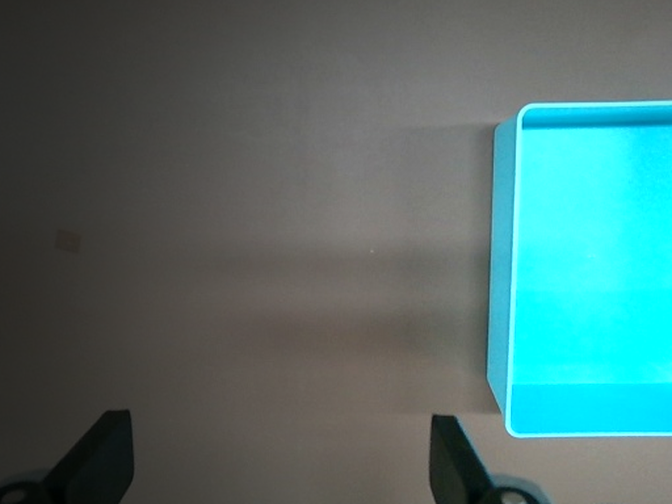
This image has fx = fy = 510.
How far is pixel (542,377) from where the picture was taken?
Roughly 59.9 centimetres from the viewpoint.

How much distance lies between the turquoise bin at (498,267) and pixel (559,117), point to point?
That's roughly 16.2 centimetres.

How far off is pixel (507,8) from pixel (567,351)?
My estimate is 38.6 centimetres.

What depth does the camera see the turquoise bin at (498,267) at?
53.9 centimetres or so.

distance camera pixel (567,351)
Pixel (567,351) sits about 59.3 centimetres away.

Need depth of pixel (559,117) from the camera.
Roughly 50.7 centimetres from the viewpoint.

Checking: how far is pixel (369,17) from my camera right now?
Estimated at 53.6 centimetres.

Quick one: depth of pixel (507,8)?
Looks like 53.3 centimetres.

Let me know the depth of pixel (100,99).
Approximately 55.2 centimetres.

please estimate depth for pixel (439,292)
Approximately 58.5 centimetres.

